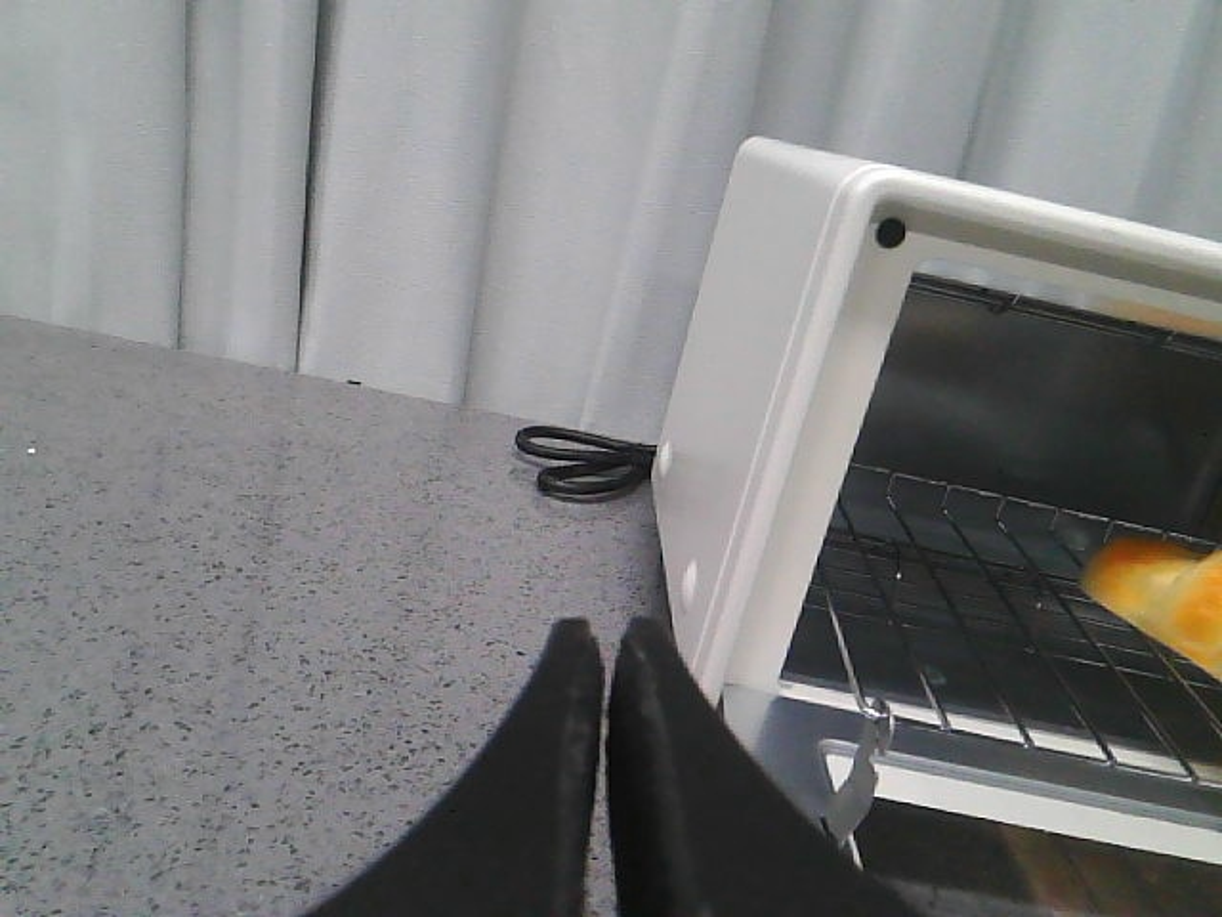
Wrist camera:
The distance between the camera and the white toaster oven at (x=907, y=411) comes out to 19 inches.
